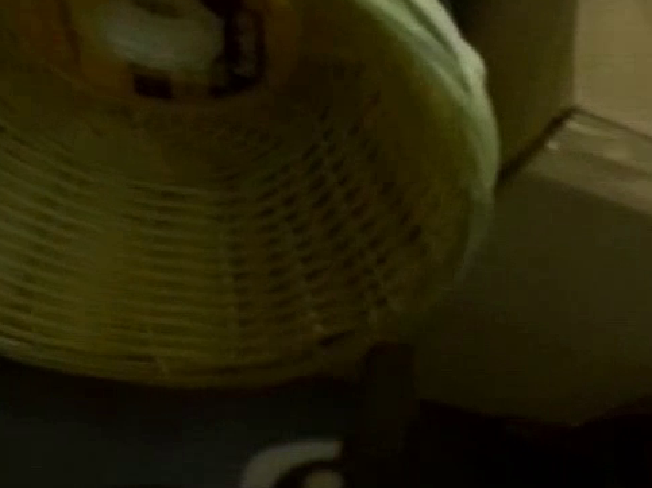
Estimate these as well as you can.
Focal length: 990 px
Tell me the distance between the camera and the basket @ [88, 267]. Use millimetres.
347
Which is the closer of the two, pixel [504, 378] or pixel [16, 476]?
pixel [504, 378]
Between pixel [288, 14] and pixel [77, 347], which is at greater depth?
pixel [77, 347]
